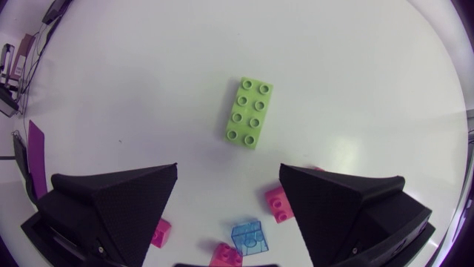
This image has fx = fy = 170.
Along whichever side is longest, how long is the green brick?
0.061 m.

Before I do anything, I need to know how wide the green brick is.
0.031 m.

Find the distance between the green brick and the camera.
0.152 m.

